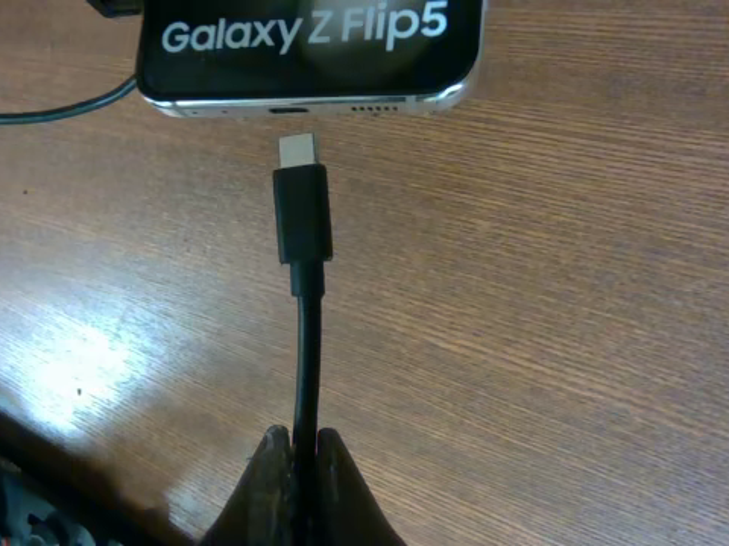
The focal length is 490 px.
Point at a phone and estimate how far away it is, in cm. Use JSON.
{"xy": [242, 58], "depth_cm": 9.8}
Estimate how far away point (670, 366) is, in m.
0.189
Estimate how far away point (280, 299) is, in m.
0.260
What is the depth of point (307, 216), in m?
0.092
